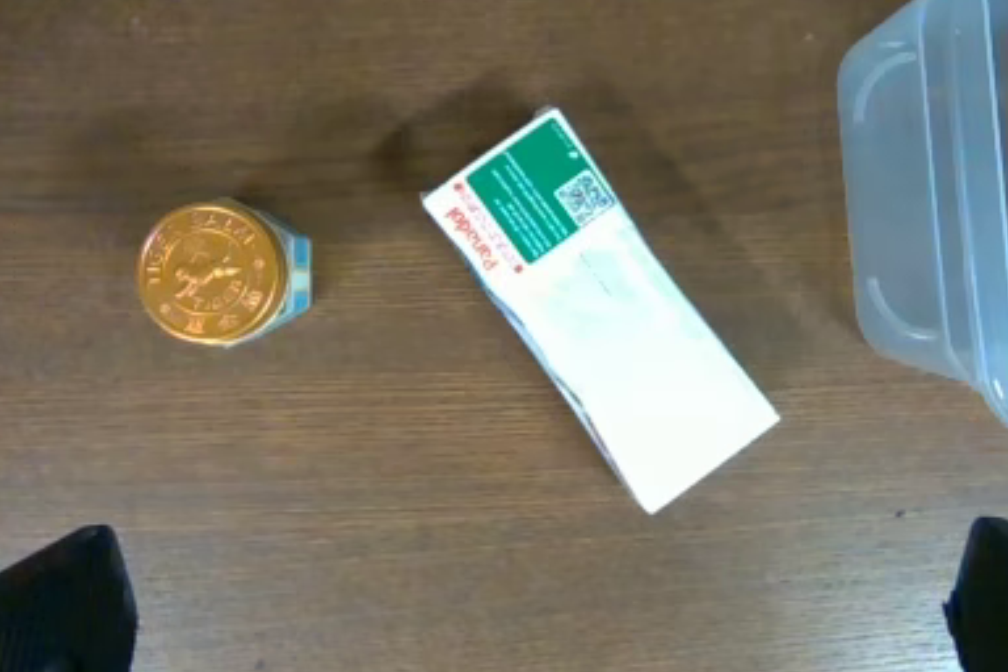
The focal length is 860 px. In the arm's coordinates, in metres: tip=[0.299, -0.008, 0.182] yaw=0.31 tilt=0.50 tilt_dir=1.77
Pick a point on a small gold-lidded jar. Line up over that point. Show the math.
Small gold-lidded jar: at (224, 261)
Spot straight below the gripper: (515, 387)
Error right in the picture: about -0.081 m
Error up in the picture: about 0.040 m
Picture right, in the arm's axes = (cos(yaw), sin(yaw)) = (cos(0.31), sin(0.31)) = (0.952, 0.305)
Picture up, in the arm's axes = (-sin(yaw), cos(yaw)) = (-0.305, 0.952)
Move = error right * picture right + error up * picture up = -0.081 * (0.952, 0.305) + 0.040 * (-0.305, 0.952) = (-0.089, 0.013) m
New position = tip + move = (0.299, -0.008) + (-0.089, 0.013) = (0.210, 0.005) m
Length of the move = sqrt((-0.089)^2 + 0.013^2) = 0.090 m
Lined up to begin with (within 0.02 m)? 0.090 >= 0.02, so no
